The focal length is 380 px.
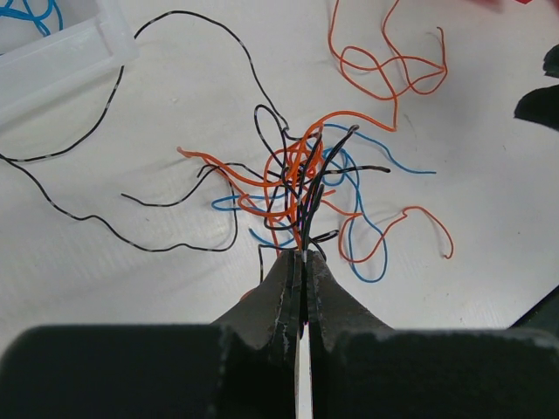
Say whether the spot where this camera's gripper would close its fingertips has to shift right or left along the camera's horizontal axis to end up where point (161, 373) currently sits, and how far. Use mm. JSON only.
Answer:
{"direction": "left", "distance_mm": 20}

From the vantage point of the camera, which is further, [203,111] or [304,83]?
[304,83]

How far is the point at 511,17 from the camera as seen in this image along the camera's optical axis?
392 mm

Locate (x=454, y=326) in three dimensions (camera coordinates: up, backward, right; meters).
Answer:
(-0.111, -0.338, 0.165)

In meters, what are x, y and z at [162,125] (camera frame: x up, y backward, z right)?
(0.057, -0.263, -0.079)

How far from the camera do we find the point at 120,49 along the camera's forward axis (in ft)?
0.728

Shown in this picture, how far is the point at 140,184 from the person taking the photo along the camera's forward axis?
25.4 centimetres

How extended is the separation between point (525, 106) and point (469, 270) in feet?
0.531

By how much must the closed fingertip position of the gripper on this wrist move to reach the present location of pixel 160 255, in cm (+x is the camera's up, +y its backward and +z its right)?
(-1.0, -10.7, -8.9)

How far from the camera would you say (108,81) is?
9.99 inches

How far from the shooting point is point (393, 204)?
323 millimetres

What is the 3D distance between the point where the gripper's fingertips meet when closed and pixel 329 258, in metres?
0.154

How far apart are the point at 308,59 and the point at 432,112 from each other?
0.432ft

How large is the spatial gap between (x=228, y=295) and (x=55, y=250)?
111 millimetres

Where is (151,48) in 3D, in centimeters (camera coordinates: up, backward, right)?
(11.1, -26.5, -8.8)

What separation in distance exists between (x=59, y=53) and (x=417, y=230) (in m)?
0.289

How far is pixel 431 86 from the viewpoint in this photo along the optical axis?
34.6 cm

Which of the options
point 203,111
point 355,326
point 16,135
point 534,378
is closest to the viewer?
point 534,378

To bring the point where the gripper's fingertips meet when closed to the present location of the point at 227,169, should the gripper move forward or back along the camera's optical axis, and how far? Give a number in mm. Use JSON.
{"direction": "forward", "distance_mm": 126}

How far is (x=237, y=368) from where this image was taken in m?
0.037

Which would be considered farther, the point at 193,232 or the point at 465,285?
the point at 465,285

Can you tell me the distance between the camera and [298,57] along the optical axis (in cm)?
30.2

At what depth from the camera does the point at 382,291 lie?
0.313 meters

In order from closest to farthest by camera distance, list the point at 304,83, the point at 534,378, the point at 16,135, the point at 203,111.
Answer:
the point at 534,378 → the point at 16,135 → the point at 203,111 → the point at 304,83

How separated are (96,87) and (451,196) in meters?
0.306

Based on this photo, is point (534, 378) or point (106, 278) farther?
point (106, 278)

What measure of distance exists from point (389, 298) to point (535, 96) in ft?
0.634
